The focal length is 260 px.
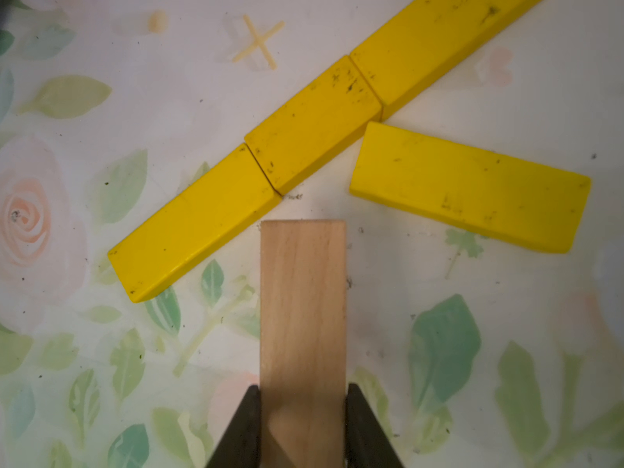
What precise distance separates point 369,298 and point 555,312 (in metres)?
0.08

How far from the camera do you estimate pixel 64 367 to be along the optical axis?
0.15 m

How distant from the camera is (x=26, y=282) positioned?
15.2 centimetres

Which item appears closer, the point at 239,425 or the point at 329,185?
the point at 239,425

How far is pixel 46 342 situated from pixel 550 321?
0.887 feet

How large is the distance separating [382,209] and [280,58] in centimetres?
9.1

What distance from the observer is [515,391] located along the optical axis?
4.79 inches

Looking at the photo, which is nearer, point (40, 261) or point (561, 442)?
point (561, 442)

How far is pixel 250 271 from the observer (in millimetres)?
138

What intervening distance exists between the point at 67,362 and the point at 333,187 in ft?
0.60

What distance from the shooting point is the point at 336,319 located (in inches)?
3.40

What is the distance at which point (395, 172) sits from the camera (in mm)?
118

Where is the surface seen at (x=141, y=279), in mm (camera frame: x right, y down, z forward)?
(-88, 22, 131)

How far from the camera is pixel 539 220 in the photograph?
0.11 metres

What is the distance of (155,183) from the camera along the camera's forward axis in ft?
0.48

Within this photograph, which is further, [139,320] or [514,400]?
[139,320]

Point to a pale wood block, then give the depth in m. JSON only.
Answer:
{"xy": [302, 304], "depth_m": 0.088}

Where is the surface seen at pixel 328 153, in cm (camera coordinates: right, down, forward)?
(0.8, -3.5, 12.6)
